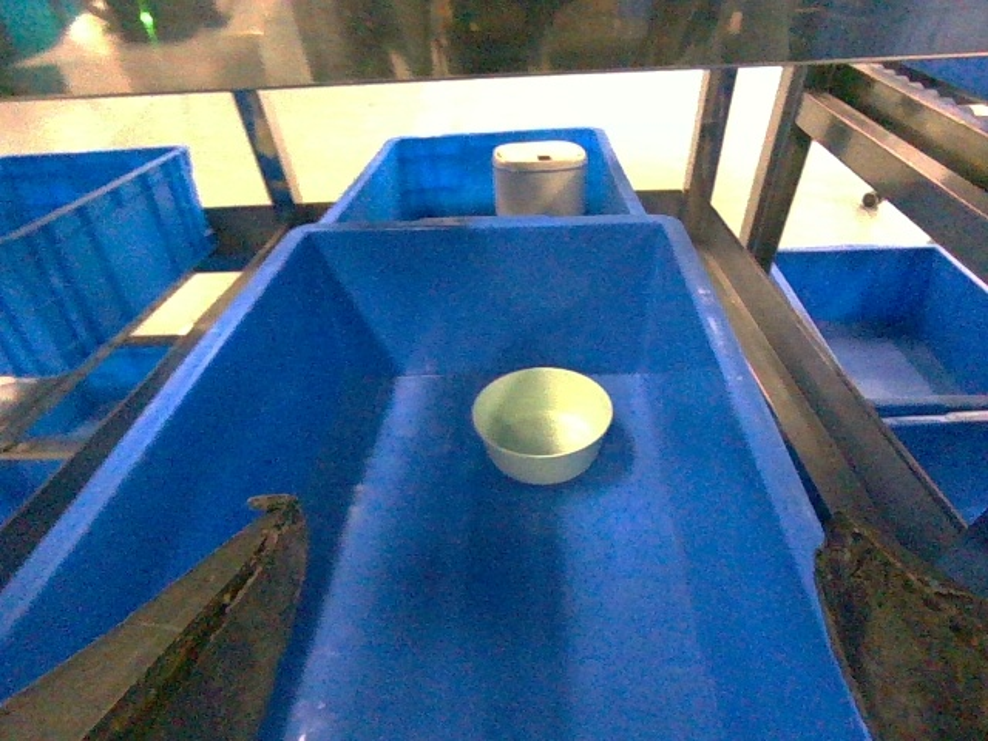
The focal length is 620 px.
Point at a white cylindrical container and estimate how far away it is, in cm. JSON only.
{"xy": [539, 173], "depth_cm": 84.6}
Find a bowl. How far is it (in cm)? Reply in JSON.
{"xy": [541, 425], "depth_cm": 59.1}
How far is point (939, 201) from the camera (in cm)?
55.3
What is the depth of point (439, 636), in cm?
42.8
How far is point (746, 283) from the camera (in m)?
0.809
